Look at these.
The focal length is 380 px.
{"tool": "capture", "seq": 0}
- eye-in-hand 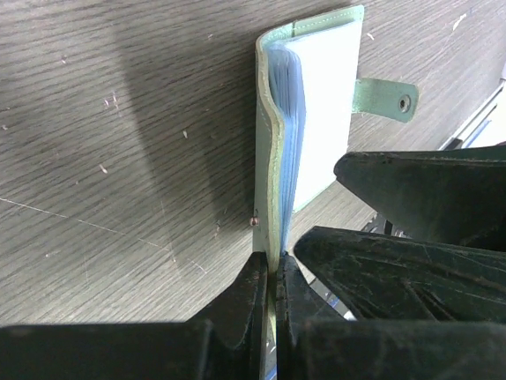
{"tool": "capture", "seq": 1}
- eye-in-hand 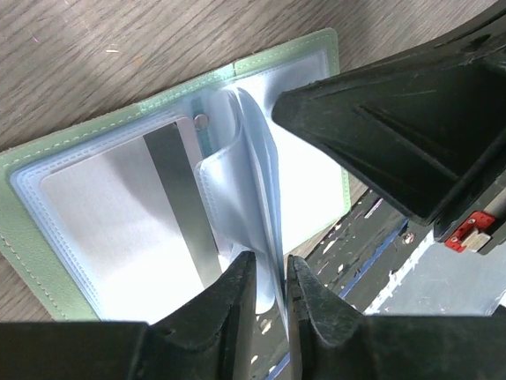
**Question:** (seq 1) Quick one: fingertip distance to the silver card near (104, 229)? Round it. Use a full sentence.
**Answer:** From the end effector fingertips to the silver card near (104, 229) it is 7 cm.

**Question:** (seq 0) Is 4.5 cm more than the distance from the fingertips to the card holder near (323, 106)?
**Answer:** No

